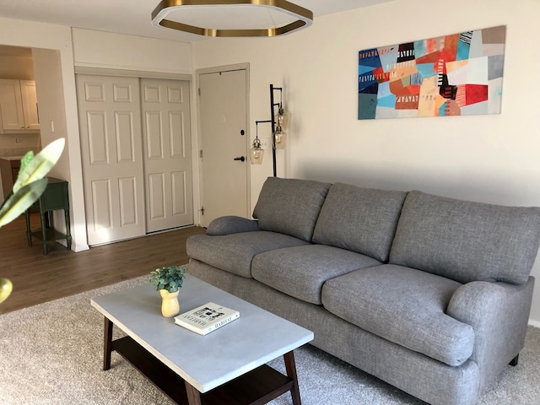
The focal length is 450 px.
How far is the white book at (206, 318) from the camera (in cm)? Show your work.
Opposite edges: (173, 318), (239, 314)
True span ≈ 30.3 cm
Apparent span = sqrt((239 - 173)^2 + (318 - 314)^2) = 66 px
Distance = focal length * true span / apparent span = 450 * 30.3 / 66 = 206.6 cm
